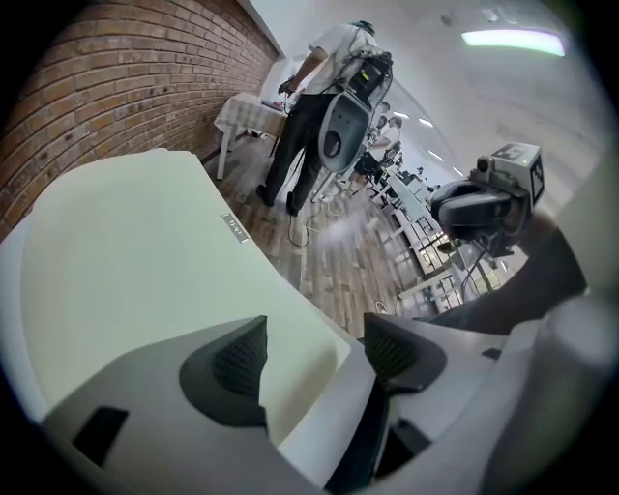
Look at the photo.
Input: Which is more close to camera, the spot at pixel <250, 226> or the spot at pixel <442, 298>?
Output: The spot at pixel <250, 226>, I think.
Input: Which is more close to camera, the spot at pixel <278, 122> or the spot at pixel <393, 280>?
Output: The spot at pixel <278, 122>, I think.
Input: Which is more close to camera, the spot at pixel <249, 159> or the spot at pixel <406, 346>?
Output: The spot at pixel <406, 346>, I think.
Input: How distant is the spot at pixel <442, 298> from the spot at pixel <393, 280>?
Output: Somewhere around 4.5ft.
